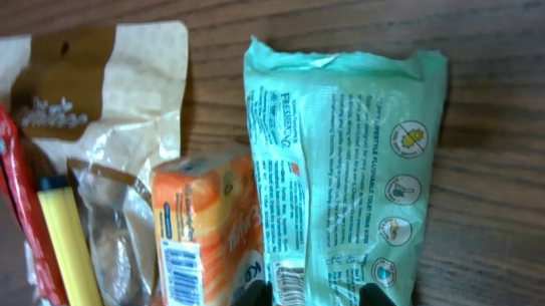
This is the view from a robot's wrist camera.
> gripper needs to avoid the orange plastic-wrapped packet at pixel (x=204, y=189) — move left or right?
Right
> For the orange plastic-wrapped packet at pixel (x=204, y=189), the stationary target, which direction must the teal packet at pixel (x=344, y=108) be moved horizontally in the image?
Left
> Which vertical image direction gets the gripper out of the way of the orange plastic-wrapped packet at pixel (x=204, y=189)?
Down
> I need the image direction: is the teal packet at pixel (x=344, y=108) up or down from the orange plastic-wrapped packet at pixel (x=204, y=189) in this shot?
Up
